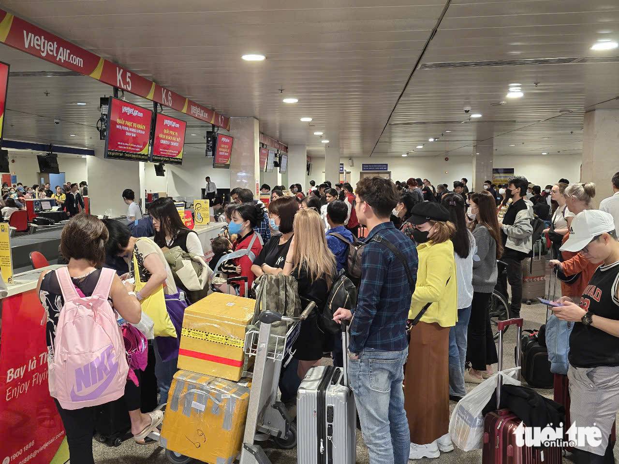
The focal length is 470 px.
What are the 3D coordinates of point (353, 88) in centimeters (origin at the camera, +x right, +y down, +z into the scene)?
(73, -236, 773)

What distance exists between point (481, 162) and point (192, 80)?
15902 millimetres

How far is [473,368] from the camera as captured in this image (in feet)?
14.5

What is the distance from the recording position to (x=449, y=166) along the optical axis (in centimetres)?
2998

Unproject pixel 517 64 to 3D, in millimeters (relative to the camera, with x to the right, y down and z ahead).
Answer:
(2730, -2198, 6152)

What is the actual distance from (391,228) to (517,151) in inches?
1020

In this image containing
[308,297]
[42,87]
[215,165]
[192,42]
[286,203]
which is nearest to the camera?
[308,297]

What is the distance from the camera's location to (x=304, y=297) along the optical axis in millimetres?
3047

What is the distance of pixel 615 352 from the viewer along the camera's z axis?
2381 mm

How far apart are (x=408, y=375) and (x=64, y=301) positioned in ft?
6.88

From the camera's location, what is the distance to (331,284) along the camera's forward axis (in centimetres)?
309

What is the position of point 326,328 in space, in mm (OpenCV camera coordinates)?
(107, 621, 3004)

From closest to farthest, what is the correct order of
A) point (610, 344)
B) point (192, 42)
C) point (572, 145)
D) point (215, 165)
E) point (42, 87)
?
point (610, 344), point (192, 42), point (42, 87), point (215, 165), point (572, 145)

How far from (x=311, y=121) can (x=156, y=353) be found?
31.7 ft

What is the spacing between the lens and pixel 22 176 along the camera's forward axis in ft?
94.2

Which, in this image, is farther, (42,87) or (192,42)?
(42,87)

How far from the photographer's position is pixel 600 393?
246cm

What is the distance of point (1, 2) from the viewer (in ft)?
12.9

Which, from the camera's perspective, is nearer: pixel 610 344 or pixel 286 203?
pixel 610 344

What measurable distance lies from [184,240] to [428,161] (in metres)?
27.9

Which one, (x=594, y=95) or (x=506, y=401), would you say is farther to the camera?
(x=594, y=95)

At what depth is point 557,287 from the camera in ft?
27.8

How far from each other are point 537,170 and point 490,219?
28.8 m
